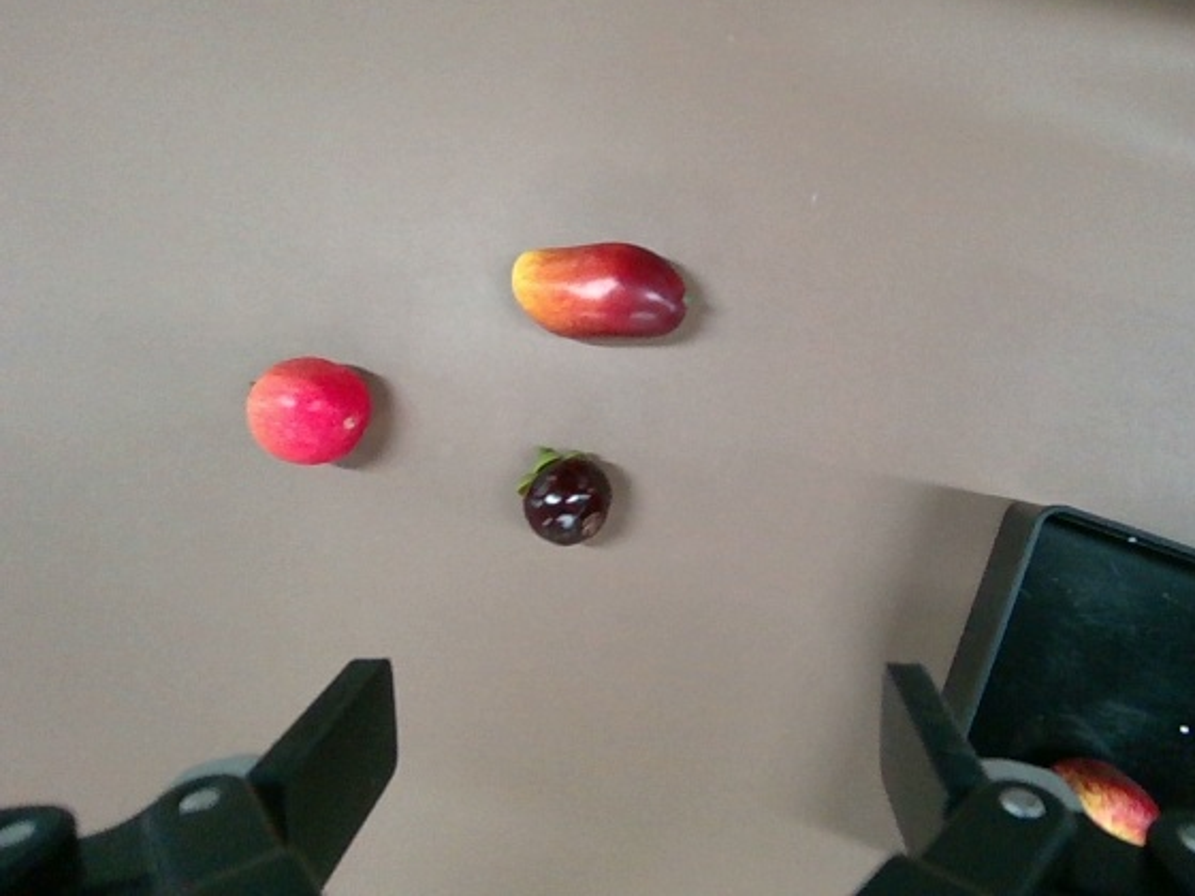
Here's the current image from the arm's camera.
Prompt: If someone behind the camera can't find the plain red round fruit seen at 310,404, should I say check to the right or left of the elongated red-yellow fruit seen at 604,289?
Response: left

Prompt: If the image is cropped to the columns between its left edge and the plain red round fruit seen at 310,404's center, is the apple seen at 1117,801's center inside the crop?
Response: no

Prompt: Would pushing the apple to the right, as seen from the camera, move it toward the elongated red-yellow fruit seen at 604,289?
Response: no

